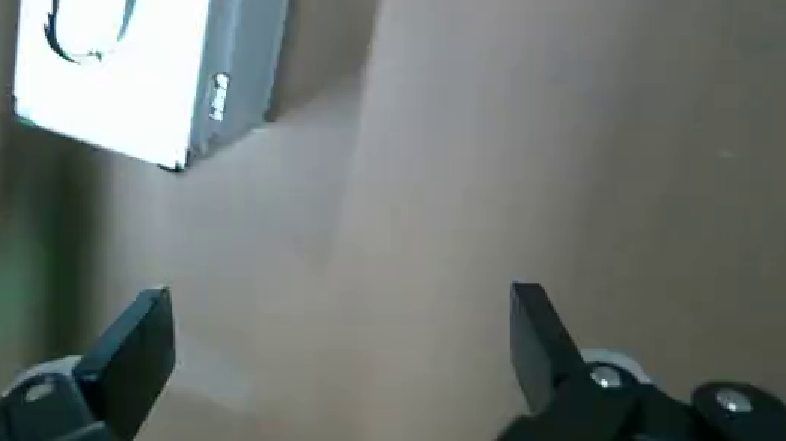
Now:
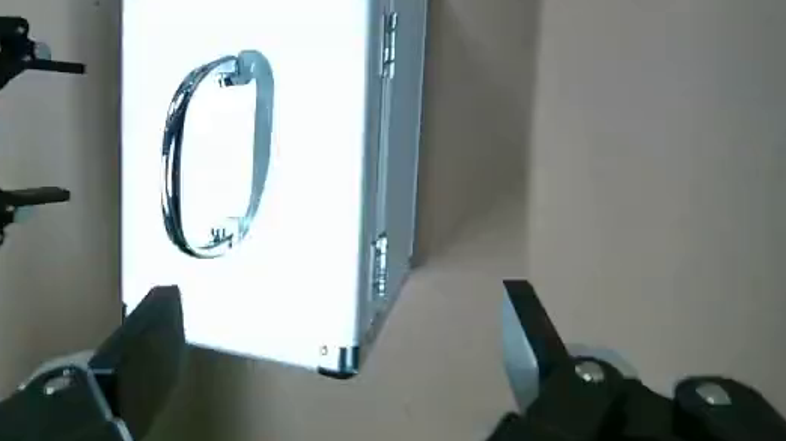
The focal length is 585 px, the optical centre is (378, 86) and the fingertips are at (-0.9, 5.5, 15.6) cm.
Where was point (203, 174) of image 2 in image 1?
out of view
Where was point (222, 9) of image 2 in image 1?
out of view
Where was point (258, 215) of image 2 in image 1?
[123, 40]
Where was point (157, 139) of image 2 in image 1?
out of view
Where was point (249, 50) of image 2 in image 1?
out of view
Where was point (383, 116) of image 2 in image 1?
out of view
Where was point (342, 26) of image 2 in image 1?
out of view
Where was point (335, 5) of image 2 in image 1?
out of view
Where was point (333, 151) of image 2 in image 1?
out of view
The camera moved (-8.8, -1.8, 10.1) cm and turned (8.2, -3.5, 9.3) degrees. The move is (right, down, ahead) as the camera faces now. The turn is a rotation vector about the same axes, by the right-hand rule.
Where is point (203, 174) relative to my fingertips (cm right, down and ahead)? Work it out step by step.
In image 1: out of view, so can't triangulate
Depth: about 33.3 cm
Right of the camera = (x - centre x) * depth / focal length = (203 - 378) * 33.3 / 585 = -10.0 cm
Down from the camera = (y - centre y) * depth / focal length = (174 - 86) * 33.3 / 585 = 5.0 cm
Offset = (right, down, depth) - fingertips = (-10.0, 5.0, 33.3) - (-0.9, 5.5, 15.6) = (-9.1, -0.5, 17.7) cm
Would closing now pinch that exact spot? no
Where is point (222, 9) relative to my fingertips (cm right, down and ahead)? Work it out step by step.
In image 1: out of view, so can't triangulate
Depth: about 32.4 cm
Right of the camera = (x - centre x) * depth / focal length = (222 - 378) * 32.4 / 585 = -8.6 cm
Down from the camera = (y - centre y) * depth / focal length = (9 - 86) * 32.4 / 585 = -4.3 cm
Offset = (right, down, depth) - fingertips = (-8.6, -4.3, 32.4) - (-0.9, 5.5, 15.6) = (-7.7, -9.8, 16.8) cm
Would closing now pinch that exact spot? no
